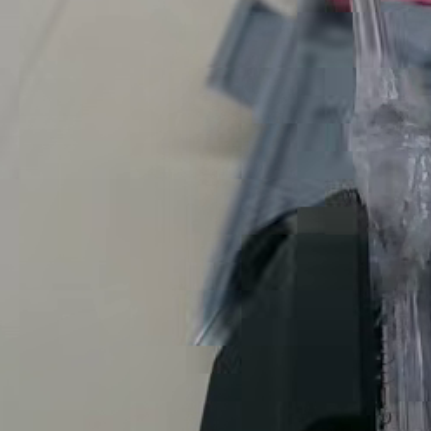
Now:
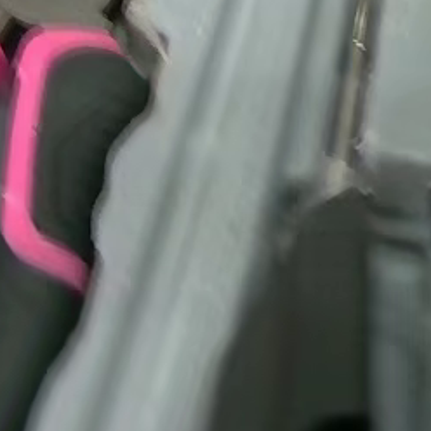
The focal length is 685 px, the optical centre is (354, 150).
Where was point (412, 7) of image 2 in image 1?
out of view
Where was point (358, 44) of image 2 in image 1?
out of view
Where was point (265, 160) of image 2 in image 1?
out of view
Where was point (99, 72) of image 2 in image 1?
out of view
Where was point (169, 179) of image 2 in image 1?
out of view
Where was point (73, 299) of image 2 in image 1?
out of view
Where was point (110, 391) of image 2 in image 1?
out of view
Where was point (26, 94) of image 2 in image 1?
out of view
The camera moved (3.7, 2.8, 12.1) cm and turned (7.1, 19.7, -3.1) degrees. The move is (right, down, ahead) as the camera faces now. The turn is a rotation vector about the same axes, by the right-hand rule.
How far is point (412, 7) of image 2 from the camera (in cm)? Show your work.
Match in image 1: out of view, so can't triangulate
Depth ≈ 12.9 cm
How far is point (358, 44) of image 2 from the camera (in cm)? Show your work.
Match in image 1: out of view, so can't triangulate
Depth ≈ 12.9 cm
